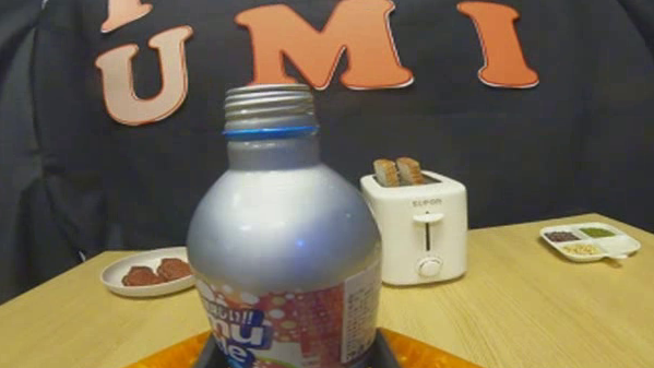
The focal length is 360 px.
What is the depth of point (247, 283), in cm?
10.0
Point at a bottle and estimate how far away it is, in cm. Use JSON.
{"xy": [284, 230], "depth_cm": 10.0}
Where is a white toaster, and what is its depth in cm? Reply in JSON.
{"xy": [420, 211], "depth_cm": 41.3}
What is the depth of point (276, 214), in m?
0.102
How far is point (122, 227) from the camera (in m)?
0.955
